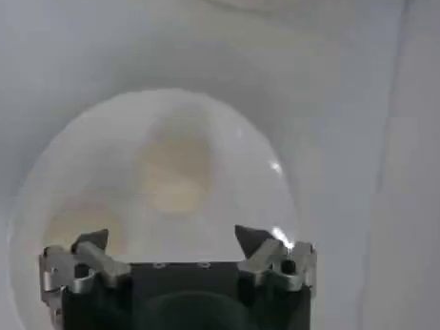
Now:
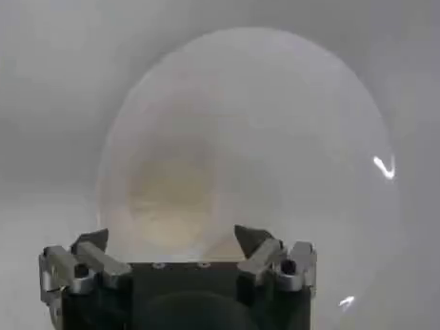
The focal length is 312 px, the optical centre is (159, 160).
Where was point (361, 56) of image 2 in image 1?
[274, 119]
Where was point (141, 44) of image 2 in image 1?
[69, 92]
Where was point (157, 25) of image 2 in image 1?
[87, 75]
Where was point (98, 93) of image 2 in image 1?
[21, 136]
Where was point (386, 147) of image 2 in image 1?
[288, 203]
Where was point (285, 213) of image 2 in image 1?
[196, 259]
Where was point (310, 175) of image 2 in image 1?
[221, 225]
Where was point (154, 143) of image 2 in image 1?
[73, 189]
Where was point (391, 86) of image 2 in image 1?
[298, 147]
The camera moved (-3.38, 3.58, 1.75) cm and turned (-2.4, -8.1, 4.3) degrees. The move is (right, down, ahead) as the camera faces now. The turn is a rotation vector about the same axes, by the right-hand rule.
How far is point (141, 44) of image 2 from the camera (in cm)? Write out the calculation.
Same point in image 1: (69, 92)
Lens distortion: small
Without the rotation = (69, 92) rotated by (2.4, 8.1, -4.3) degrees = (109, 86)
Parallax in y = 86 − 44 = 42 px
Pixels from centre = 86 − 160 = -74 px
Depth = (focal length × move down − pixels from centre × move ahead) / parallax = (312 × 3.58 − (-74) × 1.75) / 42 = (1116.96 − (-129.5)) / 42 = 1246.46 / 42 = 29.7 cm
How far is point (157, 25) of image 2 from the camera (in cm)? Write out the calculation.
Same point in image 1: (87, 75)
Lens distortion: small
Without the rotation = (87, 75) rotated by (2.4, 8.1, -4.3) degrees = (125, 67)
Parallax in y = 67 − 25 = 42 px
Pixels from centre = 67 − 160 = -93 px
Depth = (focal length × move down − pixels from centre × move ahead) / parallax = (312 × 3.58 − (-93) × 1.75) / 42 = (1116.96 − (-162.75)) / 42 = 1279.71 / 42 = 30.5 cm
